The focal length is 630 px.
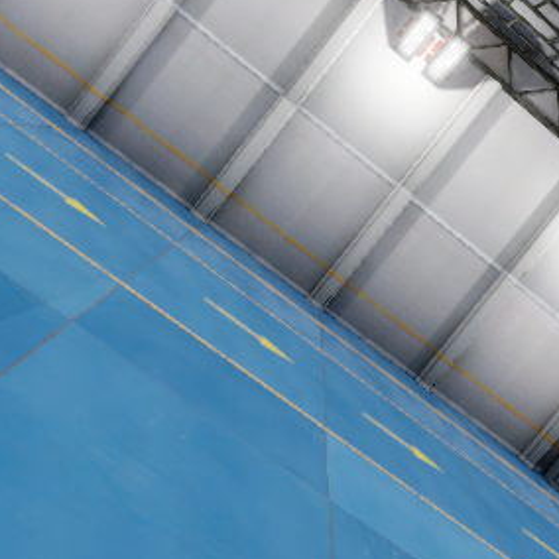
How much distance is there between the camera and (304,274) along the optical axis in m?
17.9

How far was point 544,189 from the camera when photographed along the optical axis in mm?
16969

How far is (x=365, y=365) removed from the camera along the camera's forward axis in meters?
15.9

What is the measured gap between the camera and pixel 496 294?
688 inches

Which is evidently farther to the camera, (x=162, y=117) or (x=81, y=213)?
(x=162, y=117)

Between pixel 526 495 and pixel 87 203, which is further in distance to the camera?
pixel 526 495

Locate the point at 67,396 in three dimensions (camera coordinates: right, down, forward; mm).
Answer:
(-2073, 1145, 6904)

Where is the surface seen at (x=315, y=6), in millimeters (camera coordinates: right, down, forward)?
(1006, -7309, 16295)

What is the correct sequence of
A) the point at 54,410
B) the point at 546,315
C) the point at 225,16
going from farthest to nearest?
1. the point at 546,315
2. the point at 225,16
3. the point at 54,410

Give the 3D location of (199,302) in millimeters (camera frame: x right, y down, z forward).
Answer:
(-1365, 362, 11875)

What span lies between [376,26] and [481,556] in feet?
42.1

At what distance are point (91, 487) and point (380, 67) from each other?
1368cm

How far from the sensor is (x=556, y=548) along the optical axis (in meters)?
13.4

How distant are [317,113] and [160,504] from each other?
41.5 ft

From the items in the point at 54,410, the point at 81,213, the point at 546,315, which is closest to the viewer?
the point at 54,410

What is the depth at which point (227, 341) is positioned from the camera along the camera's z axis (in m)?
11.1

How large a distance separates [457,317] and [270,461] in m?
10.9

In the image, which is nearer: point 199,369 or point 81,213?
point 199,369

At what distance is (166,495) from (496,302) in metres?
13.3

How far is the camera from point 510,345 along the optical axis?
1803 cm

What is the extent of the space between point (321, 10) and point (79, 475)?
13878 mm

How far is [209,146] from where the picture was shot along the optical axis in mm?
17270

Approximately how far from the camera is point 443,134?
54.4ft
